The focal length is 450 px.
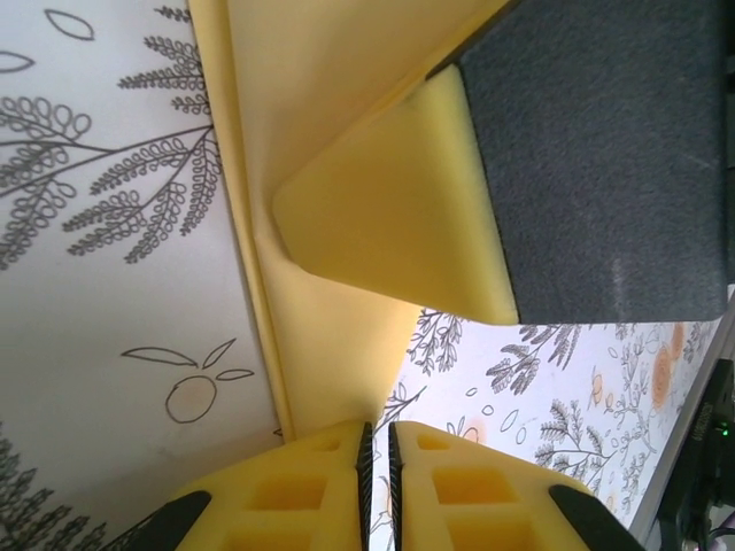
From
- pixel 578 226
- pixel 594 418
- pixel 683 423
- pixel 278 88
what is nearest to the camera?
pixel 578 226

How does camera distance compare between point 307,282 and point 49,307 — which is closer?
point 49,307

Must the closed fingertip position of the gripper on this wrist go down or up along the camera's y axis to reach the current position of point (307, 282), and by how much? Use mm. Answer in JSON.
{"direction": "up", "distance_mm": 33}

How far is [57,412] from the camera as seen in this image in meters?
0.062

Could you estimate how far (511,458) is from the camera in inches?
2.85

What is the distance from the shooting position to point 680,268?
60 millimetres

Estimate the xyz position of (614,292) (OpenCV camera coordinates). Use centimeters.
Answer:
(3.3, 0.2, 6.0)

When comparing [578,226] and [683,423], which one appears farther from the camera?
[683,423]

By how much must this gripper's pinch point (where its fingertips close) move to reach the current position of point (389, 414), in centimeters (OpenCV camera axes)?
(0.3, -0.1, 1.5)

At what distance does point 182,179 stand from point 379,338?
0.048 metres

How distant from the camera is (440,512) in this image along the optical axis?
5.8 centimetres

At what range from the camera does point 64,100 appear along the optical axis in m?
0.061

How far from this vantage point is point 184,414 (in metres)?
0.075

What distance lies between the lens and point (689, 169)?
0.055m

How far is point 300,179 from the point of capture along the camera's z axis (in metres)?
0.069

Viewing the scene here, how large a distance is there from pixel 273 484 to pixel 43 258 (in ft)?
0.154

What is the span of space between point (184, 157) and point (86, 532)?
0.059m

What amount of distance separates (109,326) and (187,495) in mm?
27

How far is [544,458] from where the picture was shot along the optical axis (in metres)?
0.169

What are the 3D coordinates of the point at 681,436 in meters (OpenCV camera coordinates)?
(0.226, 0.117, 0.322)

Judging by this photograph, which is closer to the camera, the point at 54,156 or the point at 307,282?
the point at 54,156

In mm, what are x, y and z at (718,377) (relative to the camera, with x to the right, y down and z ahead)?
(300, 87, 383)

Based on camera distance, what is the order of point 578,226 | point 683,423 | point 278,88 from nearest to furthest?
point 578,226, point 278,88, point 683,423

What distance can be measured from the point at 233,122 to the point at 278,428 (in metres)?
0.058

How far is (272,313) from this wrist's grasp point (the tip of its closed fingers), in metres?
0.035

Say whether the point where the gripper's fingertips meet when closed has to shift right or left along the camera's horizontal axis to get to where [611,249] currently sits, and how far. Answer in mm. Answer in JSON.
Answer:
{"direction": "right", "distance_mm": 29}

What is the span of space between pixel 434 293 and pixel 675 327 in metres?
0.303
